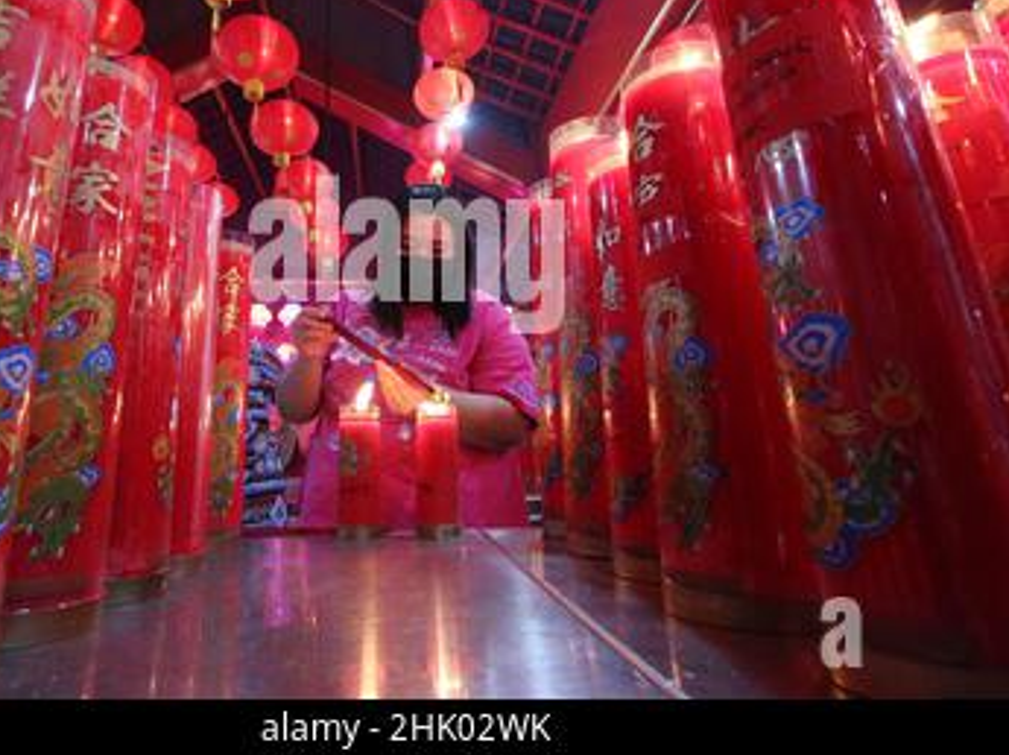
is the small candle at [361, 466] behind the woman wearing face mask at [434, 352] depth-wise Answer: No.
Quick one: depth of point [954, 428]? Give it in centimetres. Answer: 46.7 centimeters.
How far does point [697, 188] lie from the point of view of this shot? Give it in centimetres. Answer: 65.1 centimeters.
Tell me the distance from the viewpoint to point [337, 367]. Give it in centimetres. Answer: 167.4 centimeters.
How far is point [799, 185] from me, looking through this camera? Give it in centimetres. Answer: 52.2 centimeters.
